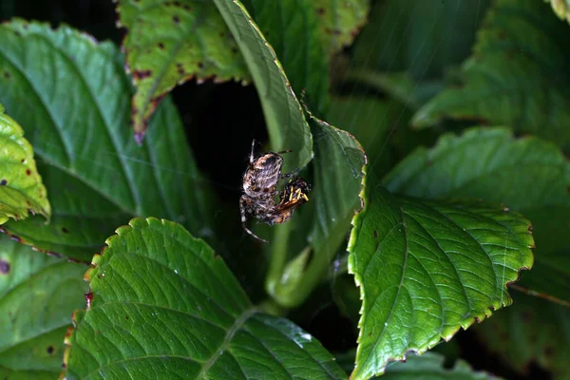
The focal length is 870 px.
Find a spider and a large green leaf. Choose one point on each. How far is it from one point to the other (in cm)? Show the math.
Spider: pixel (269, 192), depth ≈ 21.6 cm
Large green leaf: pixel (503, 183), depth ≈ 23.3 cm
Offset in the image plane ≈ 6.3 cm
Depth offset = 23.3 - 21.6 = 1.7 cm
Straight-line distance = sqrt(offset in the image plane^2 + depth offset^2) = sqrt(6.3^2 + 1.7^2) = 6.5 cm
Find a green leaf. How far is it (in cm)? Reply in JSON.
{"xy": [325, 211], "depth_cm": 21.0}
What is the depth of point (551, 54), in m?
0.28
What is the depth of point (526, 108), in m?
0.27
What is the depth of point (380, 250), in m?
0.17
